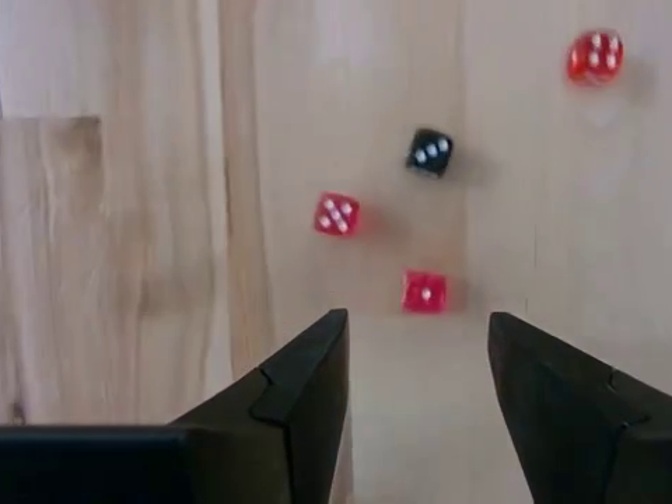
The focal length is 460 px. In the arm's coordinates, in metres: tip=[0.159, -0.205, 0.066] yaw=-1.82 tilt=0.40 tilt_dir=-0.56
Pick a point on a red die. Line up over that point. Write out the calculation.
Red die: pixel (424, 291)
Where the gripper would land: (382, 312)
Error right in the image: about 0.015 m
Error up in the image: about 0.008 m
Image right, in the arm's axes = (cos(yaw), sin(yaw)) = (cos(-1.82), sin(-1.82)) = (-0.247, -0.969)
Image up, in the arm's axes = (-sin(yaw), cos(yaw)) = (0.969, -0.247)
Move = error right * image right + error up * image up = 0.015 * (-0.247, -0.969) + 0.008 * (0.969, -0.247) = (0.004, -0.017) m
New position = tip + move = (0.159, -0.205) + (0.004, -0.017) = (0.163, -0.222) m
Distance to move = sqrt(0.004^2 + (-0.017)^2) = 0.017 m
Lined up to begin with (within 0.02 m)? 0.017 < 0.02, so yes
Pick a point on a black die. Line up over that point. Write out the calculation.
Black die: pixel (430, 151)
Where the gripper would land: (382, 312)
Error right in the image: about 0.014 m
Error up in the image: about 0.057 m
Image right, in the arm's axes = (cos(yaw), sin(yaw)) = (cos(-1.82), sin(-1.82)) = (-0.247, -0.969)
Image up, in the arm's axes = (-sin(yaw), cos(yaw)) = (0.969, -0.247)
Move = error right * image right + error up * image up = 0.014 * (-0.247, -0.969) + 0.057 * (0.969, -0.247) = (0.052, -0.028) m
New position = tip + move = (0.159, -0.205) + (0.052, -0.028) = (0.211, -0.233) m
Distance to move = sqrt(0.052^2 + (-0.028)^2) = 0.059 m
Lined up to begin with (within 0.02 m)? 0.059 >= 0.02, so no
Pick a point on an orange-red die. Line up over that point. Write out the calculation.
Orange-red die: pixel (595, 58)
Where the gripper would land: (382, 312)
Error right in the image: about 0.075 m
Error up in the image: about 0.092 m
Image right, in the arm's axes = (cos(yaw), sin(yaw)) = (cos(-1.82), sin(-1.82)) = (-0.247, -0.969)
Image up, in the arm's axes = (-sin(yaw), cos(yaw)) = (0.969, -0.247)
Move = error right * image right + error up * image up = 0.075 * (-0.247, -0.969) + 0.092 * (0.969, -0.247) = (0.071, -0.095) m
New position = tip + move = (0.159, -0.205) + (0.071, -0.095) = (0.230, -0.300) m
Distance to move = sqrt(0.071^2 + (-0.095)^2) = 0.119 m
Lined up to begin with (within 0.02 m)? 0.119 >= 0.02, so no
